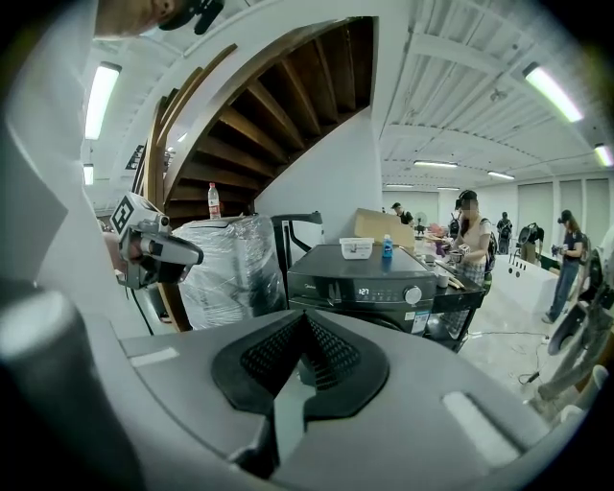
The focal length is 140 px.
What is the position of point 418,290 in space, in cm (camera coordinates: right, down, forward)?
(38.9, 17.4, 42.1)

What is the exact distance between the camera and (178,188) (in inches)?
40.56

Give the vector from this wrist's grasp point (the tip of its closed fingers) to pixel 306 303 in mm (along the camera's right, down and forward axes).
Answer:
(0, 210, 467)

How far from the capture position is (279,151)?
1.562 m

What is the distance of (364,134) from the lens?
5.169 feet

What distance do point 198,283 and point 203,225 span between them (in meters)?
0.351

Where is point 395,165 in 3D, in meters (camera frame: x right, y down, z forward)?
(2.743, -2.367, 3.821)

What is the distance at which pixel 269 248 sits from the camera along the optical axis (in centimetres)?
94.8

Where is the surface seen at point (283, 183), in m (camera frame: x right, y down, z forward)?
(-0.351, -0.810, 1.948)

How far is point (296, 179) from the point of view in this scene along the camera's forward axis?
1892 mm

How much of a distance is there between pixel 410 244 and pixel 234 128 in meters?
1.693

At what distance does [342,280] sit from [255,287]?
0.550 metres

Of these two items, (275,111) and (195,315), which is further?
(275,111)

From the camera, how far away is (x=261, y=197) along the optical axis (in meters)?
2.079

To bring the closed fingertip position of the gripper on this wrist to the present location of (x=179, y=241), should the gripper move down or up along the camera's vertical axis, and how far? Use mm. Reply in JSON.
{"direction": "up", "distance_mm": 52}

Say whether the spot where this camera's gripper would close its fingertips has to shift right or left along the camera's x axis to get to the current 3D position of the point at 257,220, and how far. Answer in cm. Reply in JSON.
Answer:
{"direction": "left", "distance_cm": 31.3}

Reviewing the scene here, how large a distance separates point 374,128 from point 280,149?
1357 millimetres

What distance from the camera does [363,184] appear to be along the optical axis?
5.736ft

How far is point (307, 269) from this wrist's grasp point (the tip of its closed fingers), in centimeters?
49.5

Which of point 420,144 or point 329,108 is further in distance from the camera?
point 420,144

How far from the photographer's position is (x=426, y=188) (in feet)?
15.150

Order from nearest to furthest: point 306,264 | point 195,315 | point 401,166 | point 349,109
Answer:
point 306,264 → point 195,315 → point 349,109 → point 401,166

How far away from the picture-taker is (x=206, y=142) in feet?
2.762

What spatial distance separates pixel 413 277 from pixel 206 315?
112.0 centimetres

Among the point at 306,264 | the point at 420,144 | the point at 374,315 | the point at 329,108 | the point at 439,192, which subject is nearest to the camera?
the point at 374,315

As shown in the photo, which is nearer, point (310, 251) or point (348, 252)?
point (348, 252)

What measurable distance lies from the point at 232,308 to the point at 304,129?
1.949m
